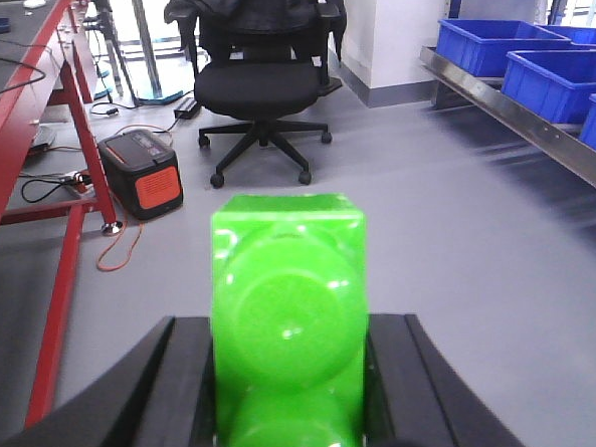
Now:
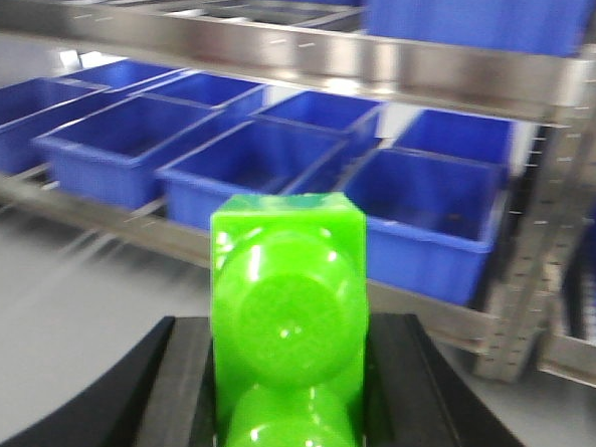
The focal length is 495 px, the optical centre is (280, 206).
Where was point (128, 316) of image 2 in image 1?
[171, 251]
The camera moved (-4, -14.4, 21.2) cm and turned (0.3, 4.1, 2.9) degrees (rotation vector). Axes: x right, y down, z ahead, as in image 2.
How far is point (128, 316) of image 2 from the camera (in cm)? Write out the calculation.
In image 1: (171, 251)
Lens distortion: small
Without the rotation = (171, 251) rotated by (-0.3, -4.1, -2.9) degrees = (136, 261)
Disparity in y = 261 − 316 = -55 px
Pixels from centre = 261 − 206 = 55 px
Depth = (focal length × move down − pixels from centre × move ahead) ÷ disparity = (495 × (-14.4) − 55 × 21.2) ÷ (-55) = (-7128 − 1166) ÷ (-55) = -8294 ÷ (-55) = 150.8 cm
